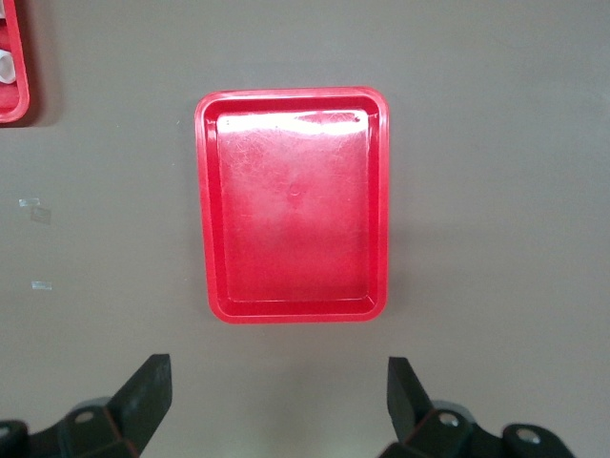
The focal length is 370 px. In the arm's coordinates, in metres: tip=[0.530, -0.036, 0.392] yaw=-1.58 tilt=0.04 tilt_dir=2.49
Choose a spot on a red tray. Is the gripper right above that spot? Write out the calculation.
Red tray: pixel (293, 159)
Where the gripper would land: (304, 231)
Gap right in the image ≈ -0.014 m
Gap up in the image ≈ 0.105 m
Image right, in the arm's axes = (cos(yaw), sin(yaw)) = (cos(-1.58), sin(-1.58)) = (-0.009, -1.000)
Image up, in the arm's axes = (-sin(yaw), cos(yaw)) = (1.000, -0.009)
Move = gap right × image right + gap up × image up = -0.014 × (-0.009, -1.000) + 0.105 × (1.000, -0.009) = (0.105, 0.013) m
Target = tip + move = (0.530, -0.036) + (0.105, 0.013) = (0.635, -0.023) m
Length of the move = √(0.105² + 0.013²) = 0.106 m
Lined up (within 0.02 m)? 0.106 ≥ 0.02, so no
